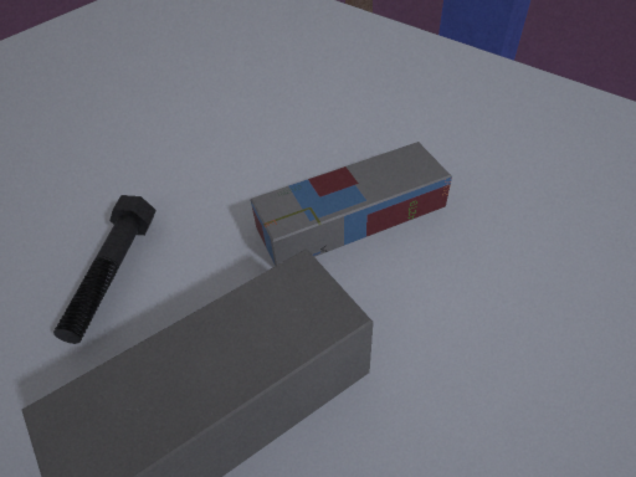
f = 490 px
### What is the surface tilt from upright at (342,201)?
Roughly 90 degrees

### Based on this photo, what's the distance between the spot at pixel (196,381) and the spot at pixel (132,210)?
Roughly 117 millimetres

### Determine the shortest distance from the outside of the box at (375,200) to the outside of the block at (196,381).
Roughly 25 millimetres

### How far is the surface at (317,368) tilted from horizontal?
Roughly 90 degrees

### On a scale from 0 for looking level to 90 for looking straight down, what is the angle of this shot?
Roughly 49 degrees

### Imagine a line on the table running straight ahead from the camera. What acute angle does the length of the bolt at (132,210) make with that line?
Roughly 12 degrees

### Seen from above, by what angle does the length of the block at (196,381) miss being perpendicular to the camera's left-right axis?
Roughly 58 degrees

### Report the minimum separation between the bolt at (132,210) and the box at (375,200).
Roughly 52 millimetres

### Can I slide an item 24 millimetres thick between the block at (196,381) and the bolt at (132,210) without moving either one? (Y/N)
Y

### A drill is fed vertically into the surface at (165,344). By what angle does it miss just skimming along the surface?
Roughly 90 degrees

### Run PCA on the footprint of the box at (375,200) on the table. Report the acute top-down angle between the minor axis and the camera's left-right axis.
Roughly 69 degrees

